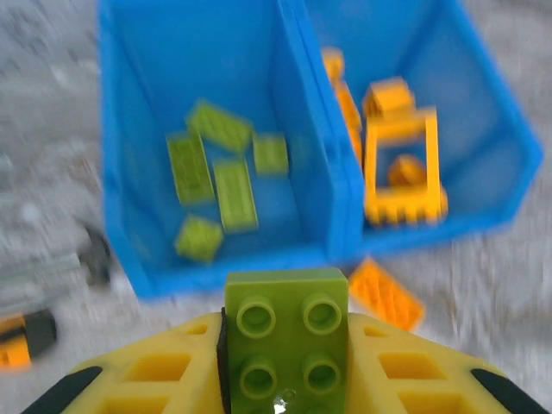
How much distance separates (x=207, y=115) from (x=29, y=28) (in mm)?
200

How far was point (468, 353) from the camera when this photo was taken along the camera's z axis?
297mm

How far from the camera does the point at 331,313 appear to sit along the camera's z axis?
8.5cm

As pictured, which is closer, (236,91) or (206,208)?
(206,208)

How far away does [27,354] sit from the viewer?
25.6 cm

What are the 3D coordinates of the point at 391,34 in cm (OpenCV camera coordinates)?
(11.8, -18.4, 35.7)

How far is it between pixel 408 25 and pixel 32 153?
401 millimetres

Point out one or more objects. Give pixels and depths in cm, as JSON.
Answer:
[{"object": "rectangular bright blue plastic bin", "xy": [241, 263], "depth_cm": 25.1}]

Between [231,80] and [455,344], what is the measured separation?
339 mm

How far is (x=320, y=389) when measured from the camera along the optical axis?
84 mm

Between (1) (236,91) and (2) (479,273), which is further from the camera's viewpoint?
(1) (236,91)

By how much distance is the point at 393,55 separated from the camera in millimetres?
382

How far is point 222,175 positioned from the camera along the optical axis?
1.042 feet

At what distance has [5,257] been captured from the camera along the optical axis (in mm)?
292

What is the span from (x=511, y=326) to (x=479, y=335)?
0.04 m

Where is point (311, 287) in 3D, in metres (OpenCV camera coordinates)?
(0.008, 0.020, 0.084)

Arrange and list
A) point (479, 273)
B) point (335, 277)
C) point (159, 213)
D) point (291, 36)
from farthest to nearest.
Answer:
point (479, 273)
point (159, 213)
point (291, 36)
point (335, 277)

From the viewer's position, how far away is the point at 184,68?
340 millimetres
